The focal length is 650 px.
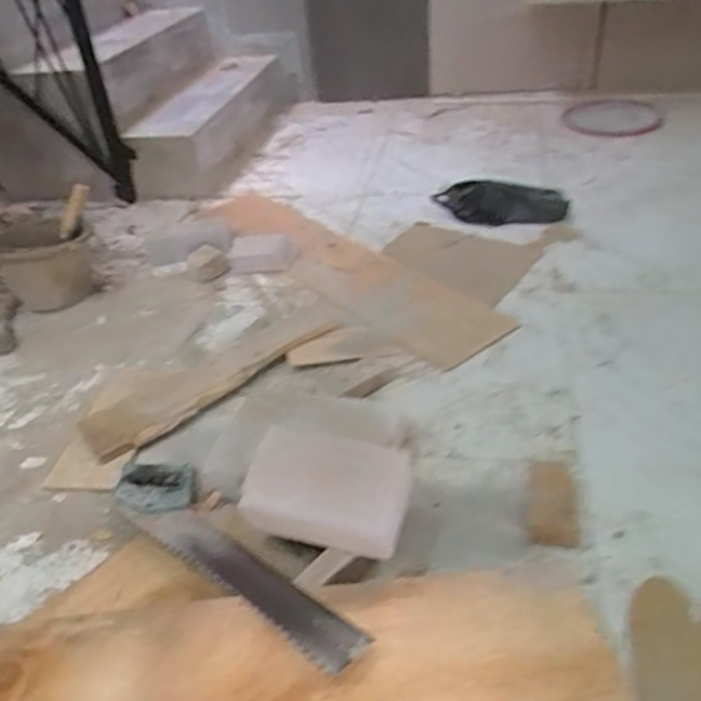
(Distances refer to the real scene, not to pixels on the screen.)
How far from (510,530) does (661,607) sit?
200 millimetres

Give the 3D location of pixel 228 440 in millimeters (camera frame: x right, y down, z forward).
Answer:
(-191, 142, 1015)

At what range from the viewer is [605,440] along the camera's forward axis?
1022 millimetres

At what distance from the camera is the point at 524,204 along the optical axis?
1595 mm

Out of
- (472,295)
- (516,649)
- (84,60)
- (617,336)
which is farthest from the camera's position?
(84,60)

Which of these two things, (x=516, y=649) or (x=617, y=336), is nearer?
(x=516, y=649)

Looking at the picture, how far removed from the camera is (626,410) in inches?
42.13

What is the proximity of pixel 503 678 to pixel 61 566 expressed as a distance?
615 mm

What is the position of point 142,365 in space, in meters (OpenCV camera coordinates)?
(-0.407, 0.029, 1.263)

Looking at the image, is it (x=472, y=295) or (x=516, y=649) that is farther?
(x=472, y=295)

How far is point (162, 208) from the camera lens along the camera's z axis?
1.90 meters

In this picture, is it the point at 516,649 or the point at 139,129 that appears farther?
the point at 139,129

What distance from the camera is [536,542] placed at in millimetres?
862

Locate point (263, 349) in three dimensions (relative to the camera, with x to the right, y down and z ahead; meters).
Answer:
(-0.168, -0.001, 1.247)

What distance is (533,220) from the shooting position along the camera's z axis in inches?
62.97

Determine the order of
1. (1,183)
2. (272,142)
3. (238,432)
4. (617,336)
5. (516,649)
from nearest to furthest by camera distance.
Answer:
1. (516,649)
2. (238,432)
3. (617,336)
4. (1,183)
5. (272,142)

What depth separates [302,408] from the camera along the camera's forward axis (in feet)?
3.33

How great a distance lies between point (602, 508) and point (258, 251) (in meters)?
0.98

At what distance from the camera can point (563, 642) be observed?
71.7 centimetres

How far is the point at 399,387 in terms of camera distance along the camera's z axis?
3.725 feet

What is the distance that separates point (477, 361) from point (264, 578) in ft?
1.94

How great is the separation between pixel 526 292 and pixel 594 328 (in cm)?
18.2

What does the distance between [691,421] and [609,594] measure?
39.2cm
